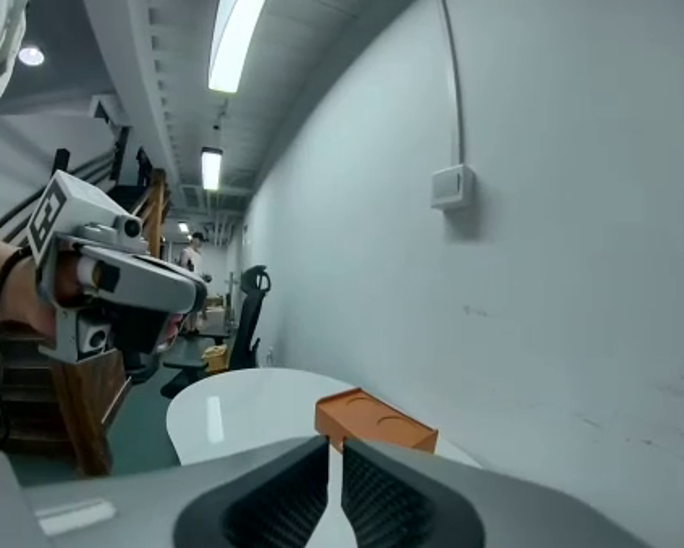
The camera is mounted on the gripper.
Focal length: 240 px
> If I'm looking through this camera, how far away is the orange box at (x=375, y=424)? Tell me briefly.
44.9 cm or so.
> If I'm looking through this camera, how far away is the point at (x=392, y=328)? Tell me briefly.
73.2 cm or so.
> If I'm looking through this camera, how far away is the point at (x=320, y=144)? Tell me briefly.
135.9 cm or so.
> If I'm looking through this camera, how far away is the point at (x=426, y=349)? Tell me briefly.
60.3 cm or so.
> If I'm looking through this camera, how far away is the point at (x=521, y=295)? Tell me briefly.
41.6 cm or so.
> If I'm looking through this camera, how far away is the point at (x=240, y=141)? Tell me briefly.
274.5 cm or so.
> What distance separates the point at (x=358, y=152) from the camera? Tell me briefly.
Maybe 99.2 cm.
